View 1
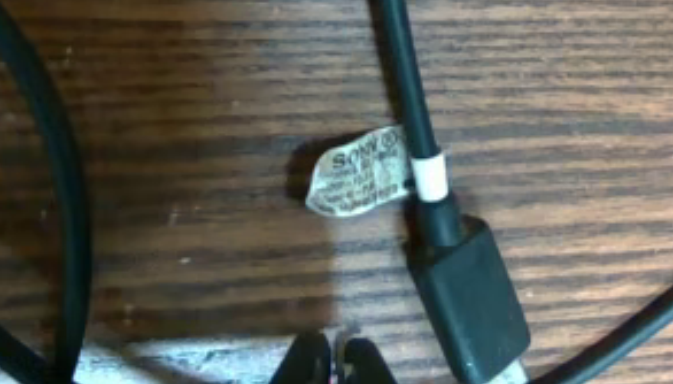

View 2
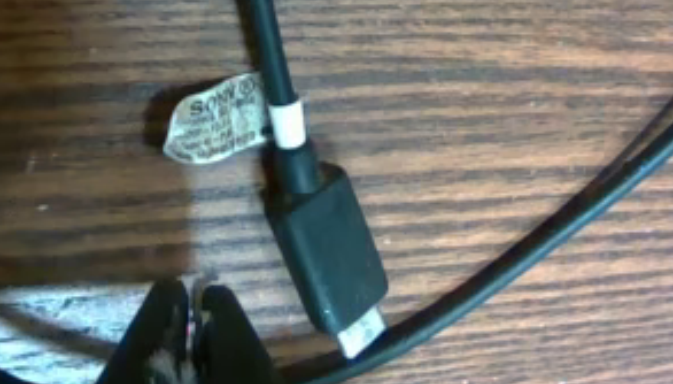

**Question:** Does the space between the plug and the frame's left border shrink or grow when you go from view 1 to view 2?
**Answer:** shrink

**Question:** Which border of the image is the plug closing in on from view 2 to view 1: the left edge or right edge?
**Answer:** right edge

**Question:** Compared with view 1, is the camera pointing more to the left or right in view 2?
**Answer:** right

